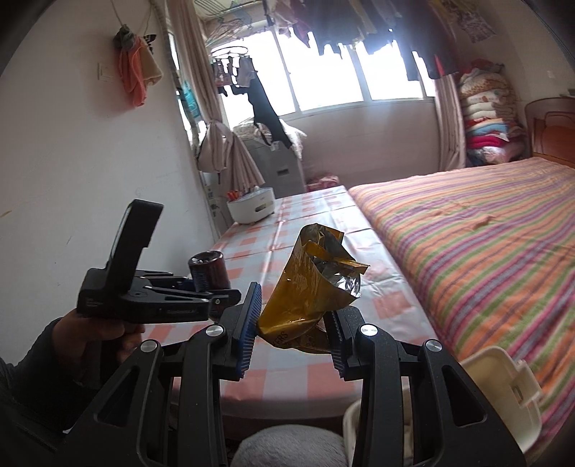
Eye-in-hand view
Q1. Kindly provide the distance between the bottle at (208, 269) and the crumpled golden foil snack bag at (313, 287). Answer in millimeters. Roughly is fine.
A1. 167 millimeters

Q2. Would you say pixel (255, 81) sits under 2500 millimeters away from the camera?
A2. Yes

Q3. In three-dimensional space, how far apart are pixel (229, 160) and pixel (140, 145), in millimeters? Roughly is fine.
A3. 643 millimeters

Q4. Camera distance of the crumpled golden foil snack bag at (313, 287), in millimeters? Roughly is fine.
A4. 97 millimeters

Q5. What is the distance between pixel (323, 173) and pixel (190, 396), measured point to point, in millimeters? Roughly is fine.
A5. 2300 millimeters

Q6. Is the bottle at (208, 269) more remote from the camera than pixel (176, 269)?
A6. No

